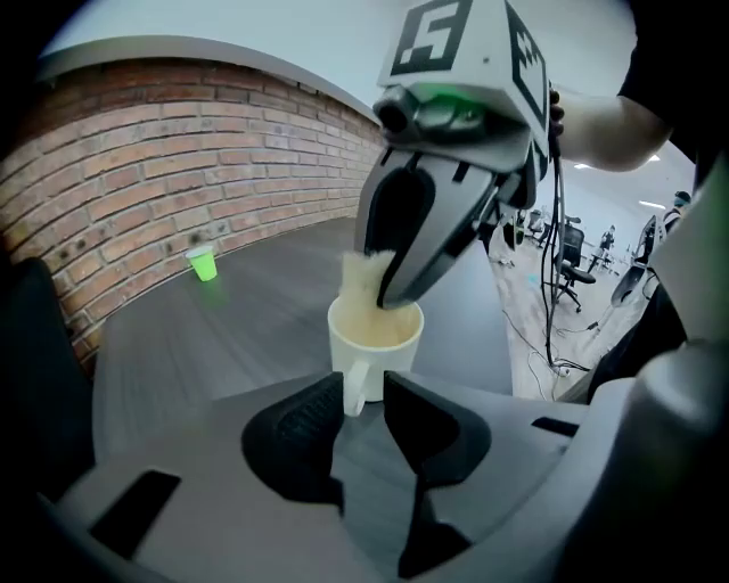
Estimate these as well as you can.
I'm wondering how far pixel (409,158) is from the cup at (377,336). (Unit: cm) Return JSON. -> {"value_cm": 14.5}
How much extra depth does the cup at (377,336) have over pixel (391,158)? (Unit: cm) Return JSON. -> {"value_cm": 3.9}
What depth would a depth sensor at the camera report for pixel (312,271)? (Unit: cm) Return JSON. -> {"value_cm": 43.0}
Of the two, pixel (275,300) and pixel (483,246), which is closest to the camera? Return JSON. -> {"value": "pixel (275,300)"}
Depth estimate for pixel (278,212), please. (Unit: cm) Return JSON. -> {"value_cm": 68.7}
how far pixel (312,271) from pixel (494,353)
(Unit: cm) Return JSON. -> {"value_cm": 42.0}
